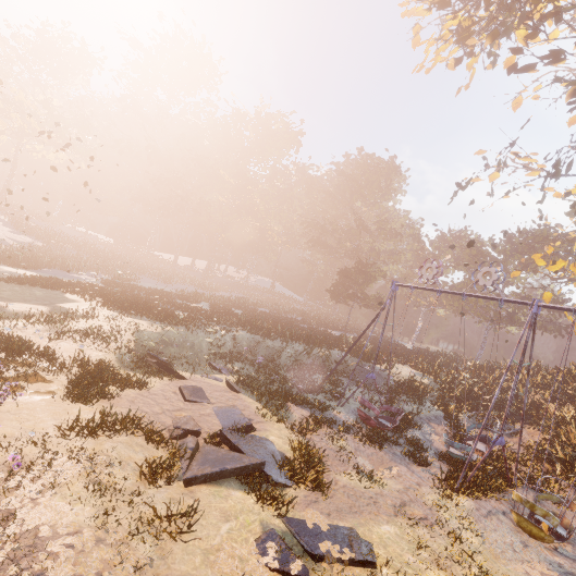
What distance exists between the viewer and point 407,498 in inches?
374

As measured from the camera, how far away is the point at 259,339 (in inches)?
918

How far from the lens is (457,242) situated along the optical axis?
57.2 m

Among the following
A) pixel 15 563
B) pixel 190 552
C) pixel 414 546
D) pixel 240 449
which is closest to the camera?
pixel 15 563

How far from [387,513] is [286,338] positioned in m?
17.5

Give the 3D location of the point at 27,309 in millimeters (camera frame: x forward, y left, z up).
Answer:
(16705, 13032, -1096)

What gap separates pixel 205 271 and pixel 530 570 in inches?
2616

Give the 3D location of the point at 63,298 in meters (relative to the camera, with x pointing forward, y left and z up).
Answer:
(19.89, 13.30, -0.65)

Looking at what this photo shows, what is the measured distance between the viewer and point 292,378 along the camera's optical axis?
735 inches

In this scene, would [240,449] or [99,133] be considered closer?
[240,449]

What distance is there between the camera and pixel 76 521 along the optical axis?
5.32 meters

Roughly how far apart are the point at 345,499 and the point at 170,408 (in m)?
5.95

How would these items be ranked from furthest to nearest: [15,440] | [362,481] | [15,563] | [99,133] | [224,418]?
[99,133] > [224,418] > [362,481] > [15,440] > [15,563]

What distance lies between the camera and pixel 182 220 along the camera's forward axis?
208 feet

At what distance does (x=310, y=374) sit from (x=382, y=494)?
36.3ft

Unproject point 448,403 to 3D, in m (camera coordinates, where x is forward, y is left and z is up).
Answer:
(19.77, -8.83, -6.44)

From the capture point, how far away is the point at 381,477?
1077 centimetres

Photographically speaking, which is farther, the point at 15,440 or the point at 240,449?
the point at 240,449

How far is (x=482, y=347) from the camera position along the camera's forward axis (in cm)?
4913

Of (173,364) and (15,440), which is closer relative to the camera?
(15,440)

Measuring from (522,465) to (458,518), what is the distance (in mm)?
7220

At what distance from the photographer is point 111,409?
886cm

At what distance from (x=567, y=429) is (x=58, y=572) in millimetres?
20558
